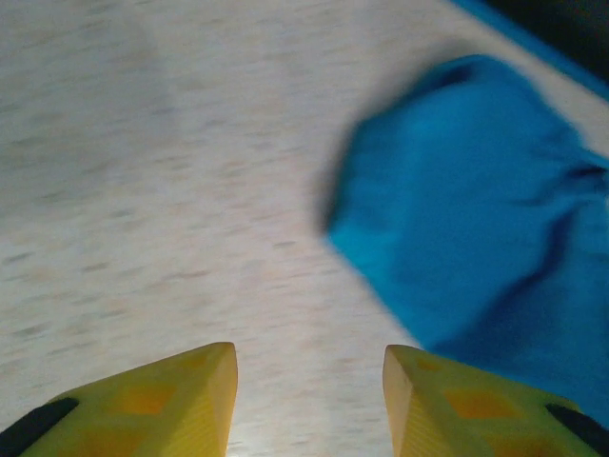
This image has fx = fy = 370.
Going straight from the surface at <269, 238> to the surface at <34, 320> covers 9.3 cm.
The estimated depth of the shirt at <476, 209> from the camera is 22.8 cm.
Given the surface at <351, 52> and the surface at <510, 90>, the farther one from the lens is the surface at <510, 90>.
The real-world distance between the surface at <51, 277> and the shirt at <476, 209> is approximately 22.1 cm.
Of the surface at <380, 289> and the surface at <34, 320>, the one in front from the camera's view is the surface at <34, 320>.
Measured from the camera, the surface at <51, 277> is 12.9 cm away.
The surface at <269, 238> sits 17.2 cm from the camera.
